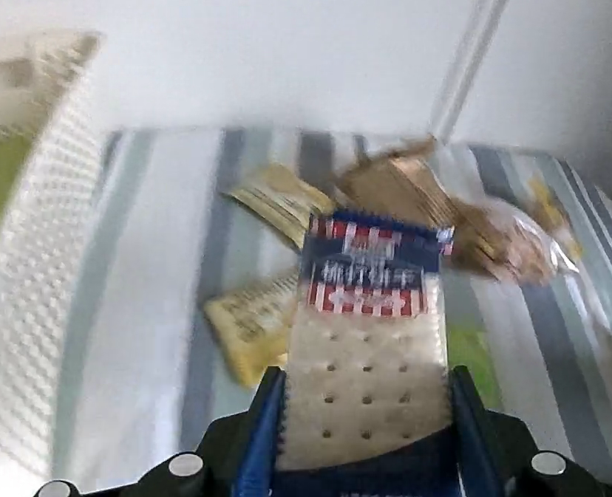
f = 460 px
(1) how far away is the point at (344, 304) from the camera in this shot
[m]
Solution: 0.128 metres
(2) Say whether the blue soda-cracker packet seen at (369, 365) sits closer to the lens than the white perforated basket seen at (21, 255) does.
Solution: yes
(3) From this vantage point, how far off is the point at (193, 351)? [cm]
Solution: 24.1 centimetres
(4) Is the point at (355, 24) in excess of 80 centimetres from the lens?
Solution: no
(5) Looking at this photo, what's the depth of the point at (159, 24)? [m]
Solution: 0.297 metres
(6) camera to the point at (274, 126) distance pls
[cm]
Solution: 38.2 centimetres
